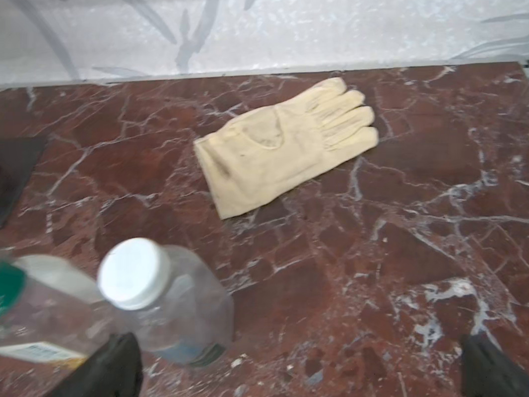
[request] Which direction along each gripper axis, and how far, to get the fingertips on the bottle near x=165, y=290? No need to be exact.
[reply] Left 9cm / down 9cm / forward 10cm
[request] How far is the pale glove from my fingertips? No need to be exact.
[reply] 38cm
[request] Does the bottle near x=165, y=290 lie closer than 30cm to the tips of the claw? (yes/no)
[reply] Yes
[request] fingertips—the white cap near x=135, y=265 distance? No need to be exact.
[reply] 16cm
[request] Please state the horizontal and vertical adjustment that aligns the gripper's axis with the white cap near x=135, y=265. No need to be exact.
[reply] Left 11cm / down 7cm
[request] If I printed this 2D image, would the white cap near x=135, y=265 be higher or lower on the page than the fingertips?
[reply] Higher
